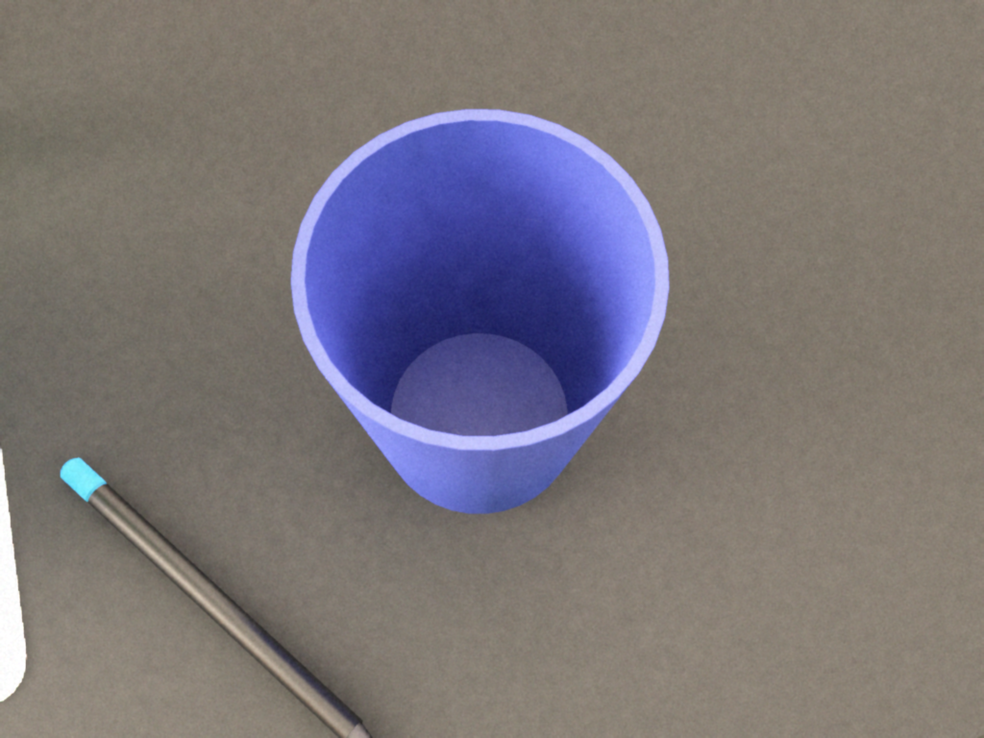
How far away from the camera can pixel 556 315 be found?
1.125ft

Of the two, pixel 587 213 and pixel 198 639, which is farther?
pixel 198 639

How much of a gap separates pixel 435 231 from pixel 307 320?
0.066 meters

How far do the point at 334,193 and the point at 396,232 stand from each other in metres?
0.036

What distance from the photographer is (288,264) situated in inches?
15.07

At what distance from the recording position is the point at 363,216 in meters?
0.294

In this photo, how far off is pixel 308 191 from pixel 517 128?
0.416 ft

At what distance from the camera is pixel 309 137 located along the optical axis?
400 mm

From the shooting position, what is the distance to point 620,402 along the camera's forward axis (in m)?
0.367

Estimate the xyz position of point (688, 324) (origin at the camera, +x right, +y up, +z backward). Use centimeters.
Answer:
(6.2, 1.4, -37.7)

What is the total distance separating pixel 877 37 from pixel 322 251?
0.238 metres

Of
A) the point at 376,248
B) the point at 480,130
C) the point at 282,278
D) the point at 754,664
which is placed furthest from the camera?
the point at 282,278

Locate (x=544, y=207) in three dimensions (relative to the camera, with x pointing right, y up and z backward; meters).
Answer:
(0.013, 0.041, -0.307)

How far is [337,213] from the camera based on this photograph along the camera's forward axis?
0.282 metres

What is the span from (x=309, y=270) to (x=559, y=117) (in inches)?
6.27

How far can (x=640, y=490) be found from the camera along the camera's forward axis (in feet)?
1.172

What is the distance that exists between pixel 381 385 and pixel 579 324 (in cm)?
6.1

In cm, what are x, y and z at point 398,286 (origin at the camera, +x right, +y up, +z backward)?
(-2.6, 2.3, -33.0)

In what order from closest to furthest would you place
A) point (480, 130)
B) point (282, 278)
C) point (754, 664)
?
point (480, 130), point (754, 664), point (282, 278)

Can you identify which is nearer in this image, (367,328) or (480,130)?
(480,130)

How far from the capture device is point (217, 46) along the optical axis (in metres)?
0.413

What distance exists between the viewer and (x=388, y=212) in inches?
11.86

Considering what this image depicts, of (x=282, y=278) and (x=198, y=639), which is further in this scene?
(x=282, y=278)
